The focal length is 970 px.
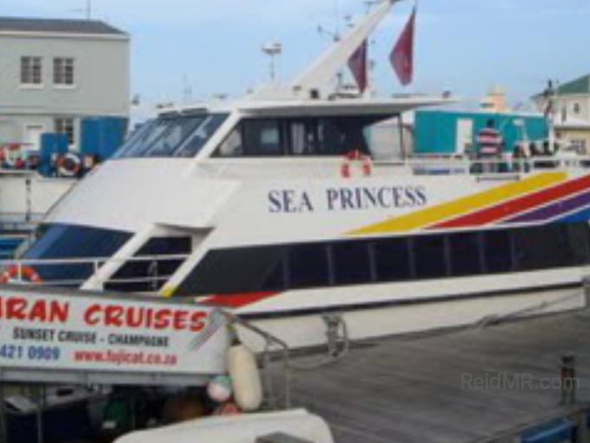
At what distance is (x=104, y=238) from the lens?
11011 millimetres

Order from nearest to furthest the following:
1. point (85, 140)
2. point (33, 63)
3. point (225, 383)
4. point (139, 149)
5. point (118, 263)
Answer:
point (225, 383) < point (118, 263) < point (139, 149) < point (85, 140) < point (33, 63)

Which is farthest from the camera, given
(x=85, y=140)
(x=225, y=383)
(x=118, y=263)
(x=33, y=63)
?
(x=33, y=63)

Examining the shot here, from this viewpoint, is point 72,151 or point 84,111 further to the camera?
point 84,111

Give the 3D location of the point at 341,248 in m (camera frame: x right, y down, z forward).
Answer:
(0.55, 0.33, 11.62)

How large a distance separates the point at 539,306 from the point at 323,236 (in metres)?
3.59

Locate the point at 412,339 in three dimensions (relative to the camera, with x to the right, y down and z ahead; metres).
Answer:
(1.45, 1.45, 12.07)

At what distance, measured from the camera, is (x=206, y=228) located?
1075 centimetres

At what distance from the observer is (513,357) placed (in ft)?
37.0

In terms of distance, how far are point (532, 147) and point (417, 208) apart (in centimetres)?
558

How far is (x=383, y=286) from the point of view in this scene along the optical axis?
1185 cm

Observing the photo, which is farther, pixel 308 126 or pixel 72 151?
pixel 72 151

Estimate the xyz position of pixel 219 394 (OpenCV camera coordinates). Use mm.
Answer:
(-662, 1508, 8550)

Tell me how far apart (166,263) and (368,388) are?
2.60m

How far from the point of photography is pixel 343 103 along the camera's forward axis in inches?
473

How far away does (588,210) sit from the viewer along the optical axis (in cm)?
1388

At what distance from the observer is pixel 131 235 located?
10823mm

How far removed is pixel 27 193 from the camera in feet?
79.8

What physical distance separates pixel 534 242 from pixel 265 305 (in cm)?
429

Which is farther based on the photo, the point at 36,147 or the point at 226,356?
the point at 36,147

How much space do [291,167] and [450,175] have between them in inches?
85.9

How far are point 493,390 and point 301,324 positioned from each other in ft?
7.74

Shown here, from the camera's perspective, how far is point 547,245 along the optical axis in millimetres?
13399
